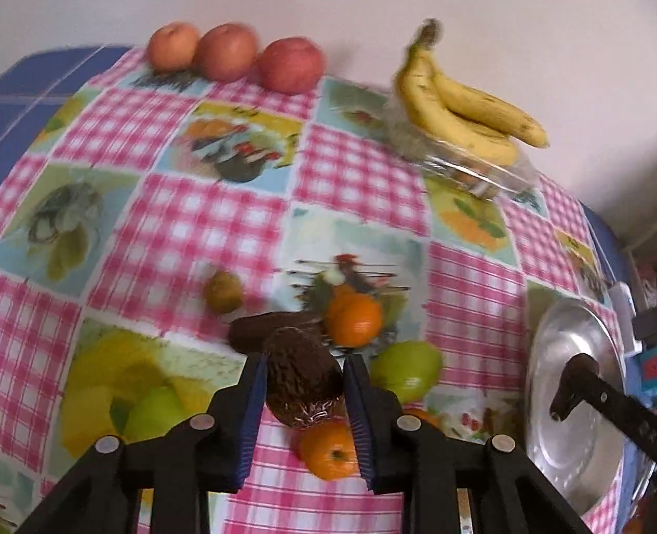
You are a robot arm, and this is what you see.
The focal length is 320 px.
A straight line from point 145,431 to the dropped avocado at 301,383 would be 91 mm long.
Measured from the camera, the dropped avocado at 301,383 is 104 mm away.
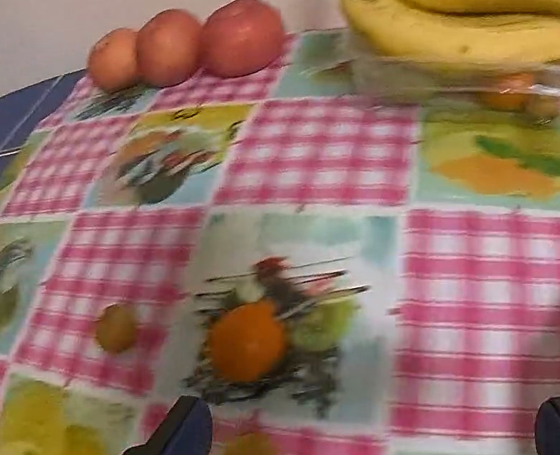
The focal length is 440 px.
A straight line from point 44,60 to point 435,433 would be 662 mm long.
Measured from the camera, point 147,331 is 236 mm away.
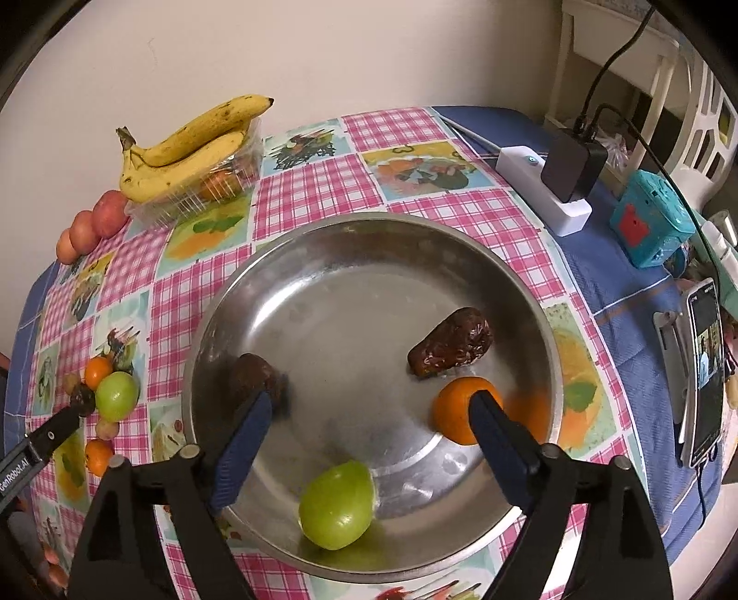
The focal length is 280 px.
A straight line from point 271,151 to the steel bowl at 350,259 would be 252 mm long.
Measured from the camera, the steel bowl at 350,259 is 209 mm away.
